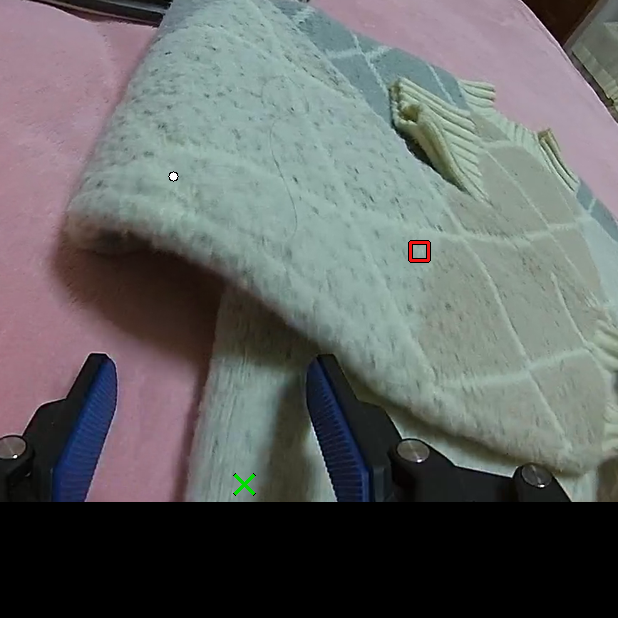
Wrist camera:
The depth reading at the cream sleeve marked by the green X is 10.2 cm.
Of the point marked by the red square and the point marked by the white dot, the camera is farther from the point marked by the red square.
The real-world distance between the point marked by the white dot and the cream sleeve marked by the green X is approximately 8.5 cm.
